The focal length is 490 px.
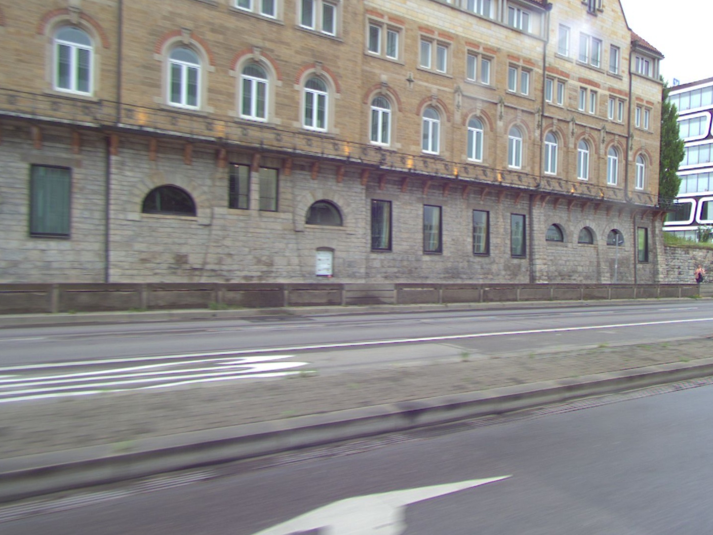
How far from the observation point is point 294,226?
20.2 metres

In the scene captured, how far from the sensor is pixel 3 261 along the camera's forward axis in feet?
54.7

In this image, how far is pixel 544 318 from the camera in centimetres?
1471

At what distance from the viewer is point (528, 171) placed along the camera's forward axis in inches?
1063

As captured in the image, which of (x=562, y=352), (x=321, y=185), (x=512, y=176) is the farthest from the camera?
(x=512, y=176)

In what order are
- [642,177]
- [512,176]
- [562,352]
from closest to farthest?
[562,352] < [512,176] < [642,177]

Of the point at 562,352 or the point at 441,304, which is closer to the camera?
the point at 562,352

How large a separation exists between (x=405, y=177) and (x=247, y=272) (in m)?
8.75

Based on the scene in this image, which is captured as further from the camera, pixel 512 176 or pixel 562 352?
pixel 512 176

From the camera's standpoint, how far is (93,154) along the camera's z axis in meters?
17.8

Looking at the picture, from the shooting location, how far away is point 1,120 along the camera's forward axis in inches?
653

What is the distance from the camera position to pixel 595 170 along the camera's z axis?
29538mm

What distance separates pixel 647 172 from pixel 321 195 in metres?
24.4

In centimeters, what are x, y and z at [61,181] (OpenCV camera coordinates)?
(-993, -281, 1748)

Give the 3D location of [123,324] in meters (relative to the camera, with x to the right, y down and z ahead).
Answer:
(-5.67, 1.34, 12.46)

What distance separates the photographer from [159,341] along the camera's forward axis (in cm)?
1002

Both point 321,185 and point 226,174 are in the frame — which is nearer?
point 226,174

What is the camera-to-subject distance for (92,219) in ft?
58.1

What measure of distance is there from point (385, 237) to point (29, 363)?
1668cm

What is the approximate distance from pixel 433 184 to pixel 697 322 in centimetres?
1340

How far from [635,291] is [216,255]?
21331mm

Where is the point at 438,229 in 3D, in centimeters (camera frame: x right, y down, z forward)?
(417, -182, 2431)

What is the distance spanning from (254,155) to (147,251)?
5136mm
